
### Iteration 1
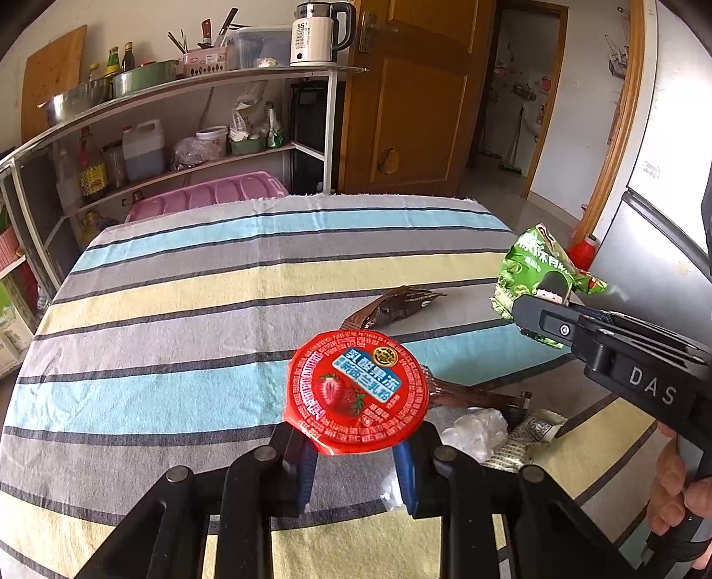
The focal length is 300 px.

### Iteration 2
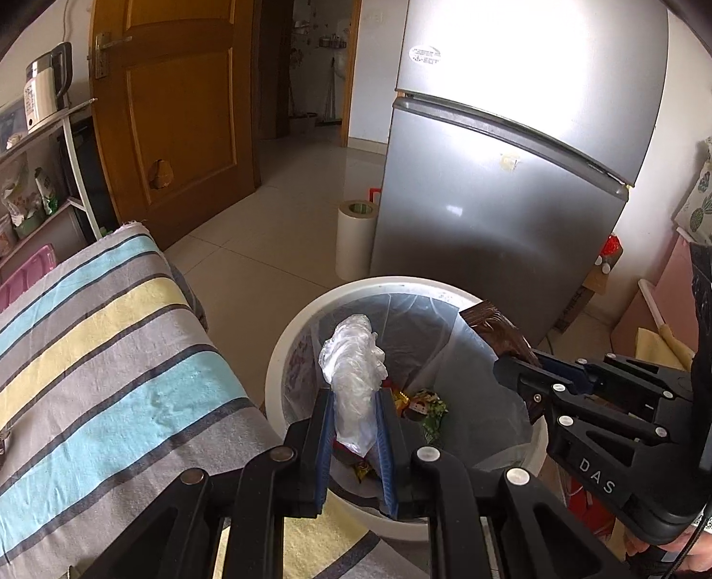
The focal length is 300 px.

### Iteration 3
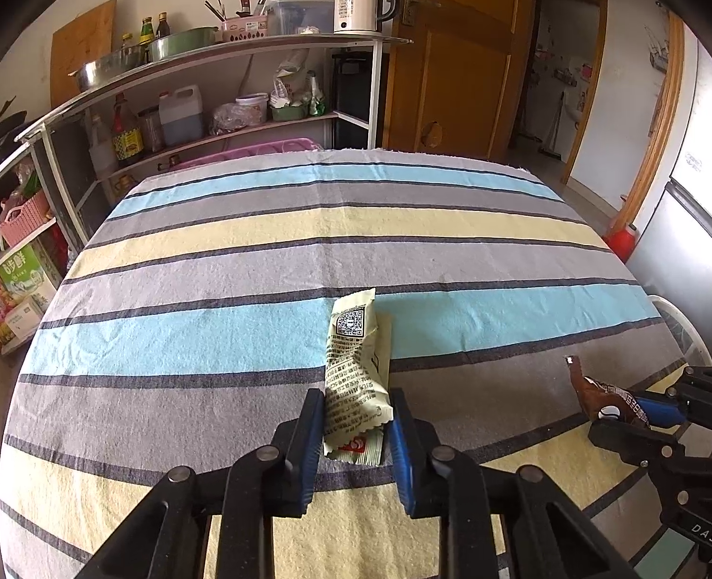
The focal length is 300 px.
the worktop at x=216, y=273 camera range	7 inches.
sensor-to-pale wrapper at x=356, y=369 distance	5 inches.
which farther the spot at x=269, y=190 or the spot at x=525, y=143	The spot at x=525, y=143.
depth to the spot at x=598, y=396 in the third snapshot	4 inches.
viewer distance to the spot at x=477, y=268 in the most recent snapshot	8 inches.
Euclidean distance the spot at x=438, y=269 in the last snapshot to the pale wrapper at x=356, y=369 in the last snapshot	4 inches.
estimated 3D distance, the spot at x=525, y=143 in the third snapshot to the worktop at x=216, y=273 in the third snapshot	130 inches.
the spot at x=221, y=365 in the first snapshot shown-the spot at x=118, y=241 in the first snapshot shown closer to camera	The spot at x=221, y=365 in the first snapshot shown.
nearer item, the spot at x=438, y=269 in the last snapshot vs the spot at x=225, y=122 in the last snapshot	The spot at x=438, y=269 in the last snapshot.
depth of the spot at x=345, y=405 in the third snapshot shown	4 inches.
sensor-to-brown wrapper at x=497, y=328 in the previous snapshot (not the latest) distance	7 inches.
